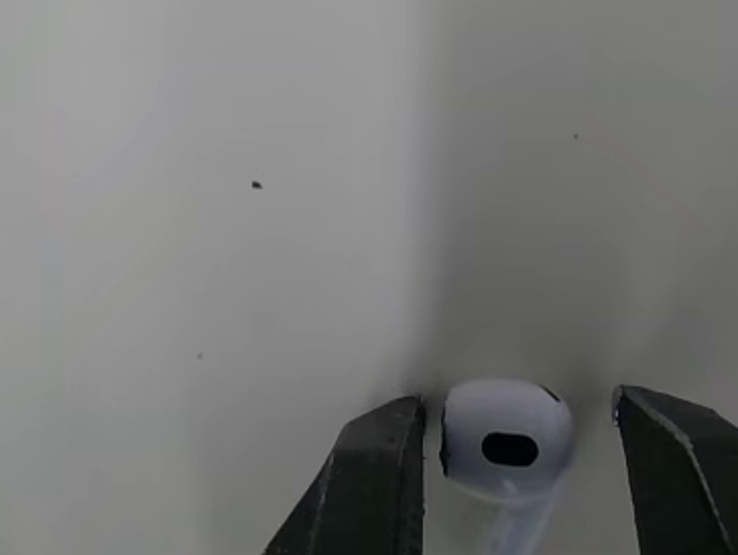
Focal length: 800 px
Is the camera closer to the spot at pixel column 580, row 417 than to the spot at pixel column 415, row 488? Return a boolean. false
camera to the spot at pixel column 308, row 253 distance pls approximately 97 mm
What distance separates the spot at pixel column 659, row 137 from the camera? approximately 88 mm
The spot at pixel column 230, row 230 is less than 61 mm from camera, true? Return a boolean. false
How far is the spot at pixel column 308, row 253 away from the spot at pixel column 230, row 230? approximately 9 mm
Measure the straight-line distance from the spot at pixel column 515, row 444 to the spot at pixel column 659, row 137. approximately 40 mm
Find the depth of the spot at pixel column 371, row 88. approximately 90 mm
